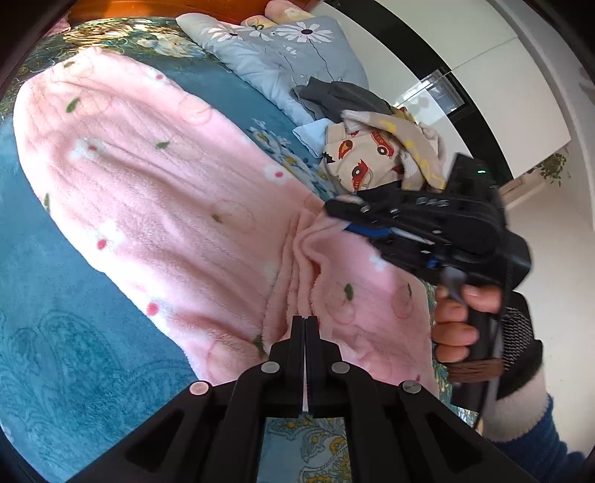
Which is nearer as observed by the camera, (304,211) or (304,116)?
(304,211)

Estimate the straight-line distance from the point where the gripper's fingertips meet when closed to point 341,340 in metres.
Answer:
0.072

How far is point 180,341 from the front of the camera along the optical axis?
0.125 m

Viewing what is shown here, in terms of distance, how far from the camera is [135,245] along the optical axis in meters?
0.118

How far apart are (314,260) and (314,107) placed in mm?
406

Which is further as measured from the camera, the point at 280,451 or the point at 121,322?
the point at 280,451

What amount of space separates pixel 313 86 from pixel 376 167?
238mm

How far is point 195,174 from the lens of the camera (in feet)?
0.593

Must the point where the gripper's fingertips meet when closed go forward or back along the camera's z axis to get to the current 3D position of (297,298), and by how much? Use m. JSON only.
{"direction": "forward", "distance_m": 0.048}

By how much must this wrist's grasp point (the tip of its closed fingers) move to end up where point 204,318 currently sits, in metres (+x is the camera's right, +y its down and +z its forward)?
(-0.060, 0.001, 0.003)

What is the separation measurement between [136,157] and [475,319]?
0.978ft

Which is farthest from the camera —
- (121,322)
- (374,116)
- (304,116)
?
(304,116)

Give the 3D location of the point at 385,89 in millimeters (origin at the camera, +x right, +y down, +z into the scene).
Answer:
(599, -1198, 1182)

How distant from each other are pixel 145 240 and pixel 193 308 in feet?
0.179

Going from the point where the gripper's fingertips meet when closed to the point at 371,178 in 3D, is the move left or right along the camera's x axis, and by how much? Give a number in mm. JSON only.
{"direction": "right", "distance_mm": 143}

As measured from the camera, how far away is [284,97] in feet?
1.361

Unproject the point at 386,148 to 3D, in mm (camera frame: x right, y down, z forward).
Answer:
(180, -233, 408)

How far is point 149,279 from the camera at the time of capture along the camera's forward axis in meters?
0.121

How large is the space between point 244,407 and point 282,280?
13.3 cm

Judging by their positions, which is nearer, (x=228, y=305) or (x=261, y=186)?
(x=228, y=305)

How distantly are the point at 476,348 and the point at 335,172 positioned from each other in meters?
0.358

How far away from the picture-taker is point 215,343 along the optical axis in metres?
0.129

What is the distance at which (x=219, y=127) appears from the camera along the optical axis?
21.8 centimetres

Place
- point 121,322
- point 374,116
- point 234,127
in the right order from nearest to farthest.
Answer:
point 121,322 < point 234,127 < point 374,116

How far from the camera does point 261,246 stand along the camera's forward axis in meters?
0.195

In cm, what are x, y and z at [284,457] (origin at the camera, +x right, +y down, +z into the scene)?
(-1.3, 16.3, 14.0)

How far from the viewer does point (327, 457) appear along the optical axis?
0.162 metres
